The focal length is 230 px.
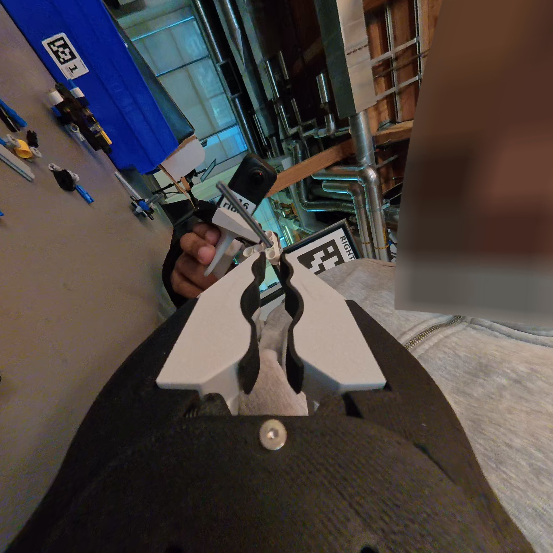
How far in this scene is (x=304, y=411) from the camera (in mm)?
181

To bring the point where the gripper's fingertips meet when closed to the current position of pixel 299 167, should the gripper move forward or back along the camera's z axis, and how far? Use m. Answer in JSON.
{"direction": "forward", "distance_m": 2.742}

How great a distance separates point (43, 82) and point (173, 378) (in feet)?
1.306

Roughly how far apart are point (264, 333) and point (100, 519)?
0.277 m

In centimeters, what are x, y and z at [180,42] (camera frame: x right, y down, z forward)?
(-201.3, -488.3, 484.7)

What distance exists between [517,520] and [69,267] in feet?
0.902

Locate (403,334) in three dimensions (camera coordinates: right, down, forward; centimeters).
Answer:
(12.0, 5.5, 21.9)

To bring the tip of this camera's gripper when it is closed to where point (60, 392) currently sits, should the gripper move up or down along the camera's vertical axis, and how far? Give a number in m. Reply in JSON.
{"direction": "down", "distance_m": 0.062}

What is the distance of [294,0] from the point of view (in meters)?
2.987

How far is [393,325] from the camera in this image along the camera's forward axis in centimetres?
23.2

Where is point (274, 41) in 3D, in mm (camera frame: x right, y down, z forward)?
(-34, -3722, 3681)

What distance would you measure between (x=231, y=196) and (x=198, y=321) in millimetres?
81

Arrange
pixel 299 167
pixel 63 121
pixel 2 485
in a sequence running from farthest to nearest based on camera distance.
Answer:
pixel 299 167
pixel 63 121
pixel 2 485

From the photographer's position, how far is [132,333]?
16.4 centimetres

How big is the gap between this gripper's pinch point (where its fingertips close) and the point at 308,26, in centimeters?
429.8

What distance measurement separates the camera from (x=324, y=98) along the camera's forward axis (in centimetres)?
266.0

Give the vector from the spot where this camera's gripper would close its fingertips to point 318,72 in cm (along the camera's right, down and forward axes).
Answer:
(57.5, -280.3, 305.5)

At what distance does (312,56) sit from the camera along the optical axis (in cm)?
309.3

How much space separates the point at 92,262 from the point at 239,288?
13.3cm

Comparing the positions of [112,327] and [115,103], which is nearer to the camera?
[112,327]

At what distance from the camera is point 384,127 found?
2909 millimetres

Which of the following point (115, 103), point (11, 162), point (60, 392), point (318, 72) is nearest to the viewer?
point (60, 392)

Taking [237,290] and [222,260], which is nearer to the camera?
[237,290]

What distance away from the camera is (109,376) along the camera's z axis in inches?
4.85

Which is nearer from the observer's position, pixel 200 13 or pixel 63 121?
pixel 63 121

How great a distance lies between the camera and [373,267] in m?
0.326

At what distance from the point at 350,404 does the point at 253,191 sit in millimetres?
270
